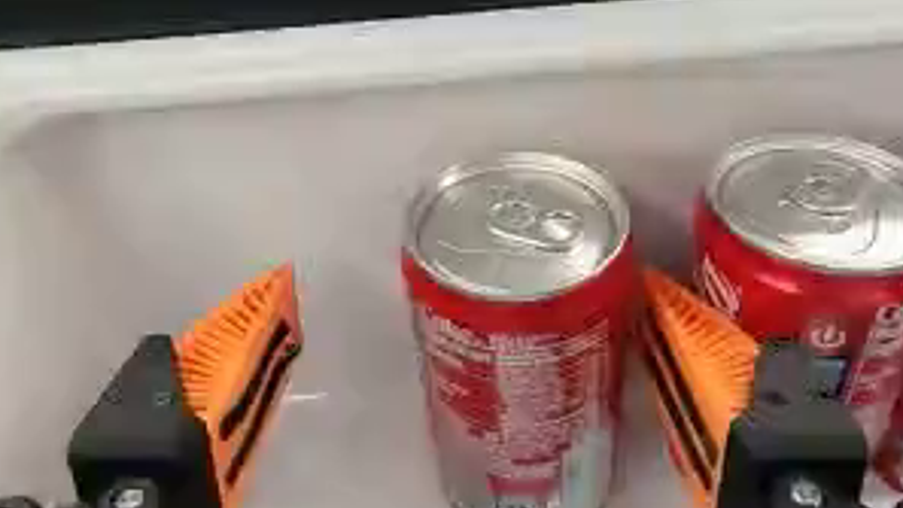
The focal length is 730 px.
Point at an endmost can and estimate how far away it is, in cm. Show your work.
Location: (521, 363)
Edges: (420, 358), (637, 327)
Size in the image = √((637 − 420)² + (358 − 327)²) = 219 px
Real size ≈ 5.3 cm
Distance from the camera = focal length × real size ÷ size in the image = 730 × 5.3 ÷ 219 = 17.7 cm
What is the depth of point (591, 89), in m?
0.179
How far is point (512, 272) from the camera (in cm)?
16.1
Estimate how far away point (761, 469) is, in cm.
12.4
